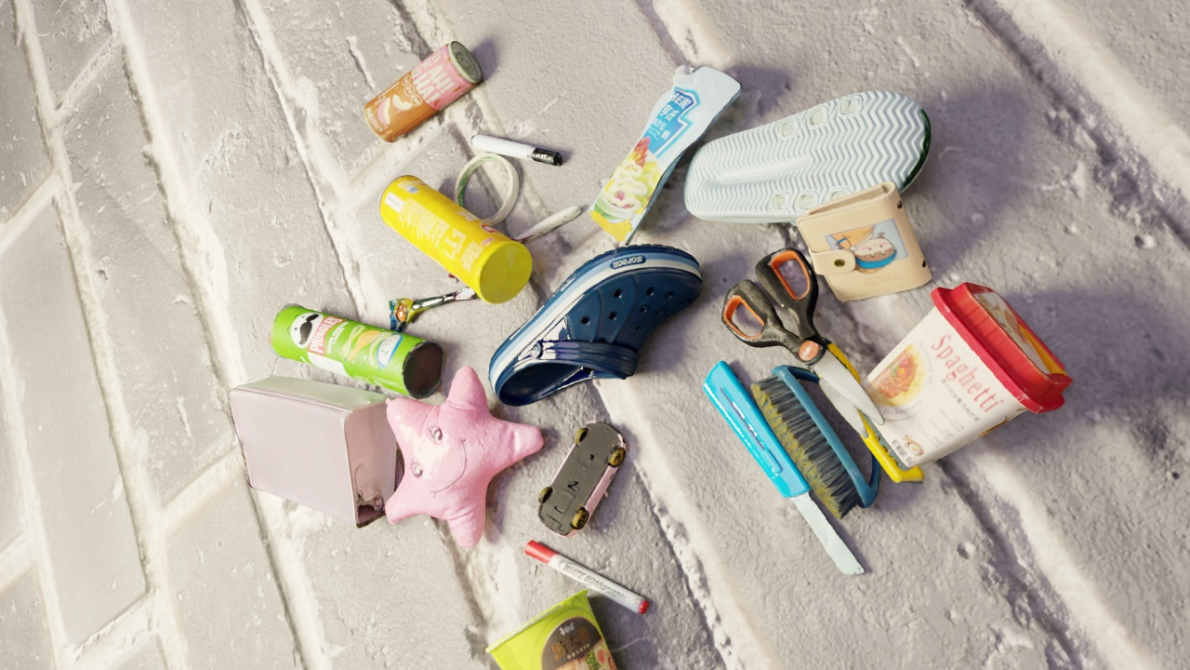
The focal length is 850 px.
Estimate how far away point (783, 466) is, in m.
0.764
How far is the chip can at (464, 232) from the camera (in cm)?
95.6
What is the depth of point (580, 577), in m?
0.848
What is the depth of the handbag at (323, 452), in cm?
101.1
